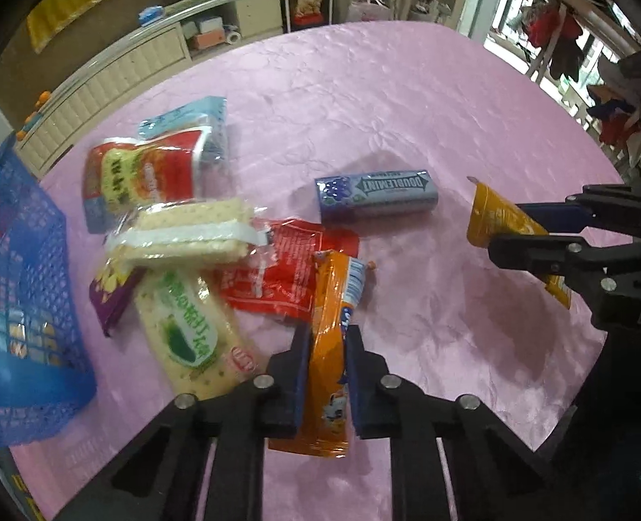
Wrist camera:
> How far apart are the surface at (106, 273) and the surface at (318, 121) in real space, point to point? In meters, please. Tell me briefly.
Straight-line distance, the surface at (106, 273) to the surface at (318, 121): 0.212 metres.
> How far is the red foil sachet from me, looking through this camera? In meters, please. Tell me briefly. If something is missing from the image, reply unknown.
The red foil sachet sits 0.140 metres from the camera.
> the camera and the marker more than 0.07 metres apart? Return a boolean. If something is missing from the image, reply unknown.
unknown
